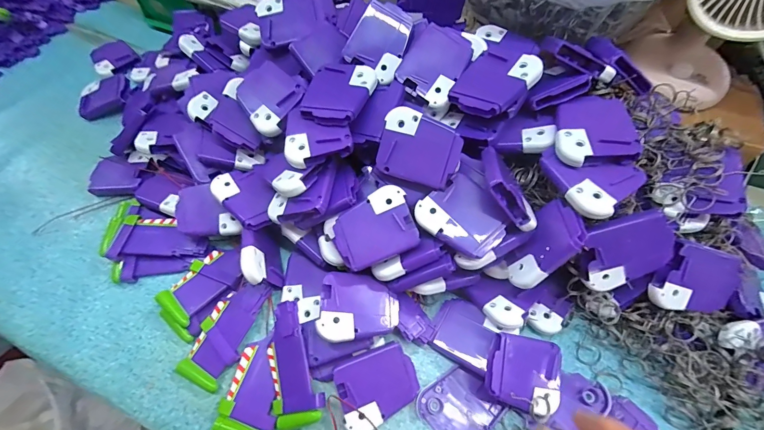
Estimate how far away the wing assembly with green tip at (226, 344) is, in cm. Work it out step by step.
Endpoints: (261, 284), (200, 387)
Actual size ~ 10.0 cm
Size in the image = sqrt((261 - 200)**2 + (387 - 284)**2) = 120 px
Focal length ~ 340 px
Depth = focal length * actual size / size in the image = 340 * 10.0 / 120 = 28.3 cm
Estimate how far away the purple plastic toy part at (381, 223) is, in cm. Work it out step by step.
Endpoints: (335, 245), (410, 212)
Actual size ~ 6.3 cm
Size in the image = sqrt((410 - 335)**2 + (245 - 212)**2) = 82 px
Depth = focal length * actual size / size in the image = 340 * 6.3 / 82 = 26.1 cm
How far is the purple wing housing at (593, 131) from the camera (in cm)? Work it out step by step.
Endpoints: (553, 145), (641, 145)
Actual size ~ 6.4 cm
Size in the image = 641 - 553 = 88 px
Depth = focal length * actual size / size in the image = 340 * 6.4 / 88 = 24.7 cm
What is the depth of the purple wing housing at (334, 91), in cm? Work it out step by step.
Endpoints: (303, 95), (371, 94)
Actual size ~ 5.5 cm
Size in the image = sqrt((371 - 303)**2 + (95 - 94)**2) = 68 px
Depth = focal length * actual size / size in the image = 340 * 5.5 / 68 = 27.5 cm
